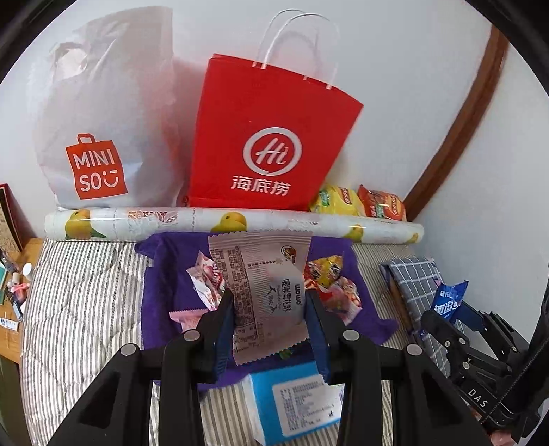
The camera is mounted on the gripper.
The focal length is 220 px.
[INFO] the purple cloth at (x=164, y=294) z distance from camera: 23.7 cm
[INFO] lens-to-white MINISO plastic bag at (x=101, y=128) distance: 17.6 cm
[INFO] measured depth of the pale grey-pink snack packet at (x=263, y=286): 10.7 cm
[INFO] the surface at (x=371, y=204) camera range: 53.8 cm
